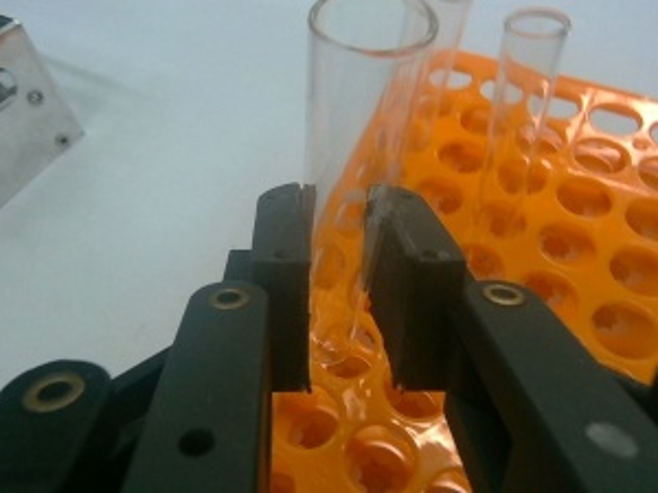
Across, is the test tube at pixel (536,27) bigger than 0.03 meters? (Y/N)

N

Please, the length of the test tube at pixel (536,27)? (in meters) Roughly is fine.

approx. 0.07 meters

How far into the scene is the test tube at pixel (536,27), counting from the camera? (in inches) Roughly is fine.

approx. 5 inches

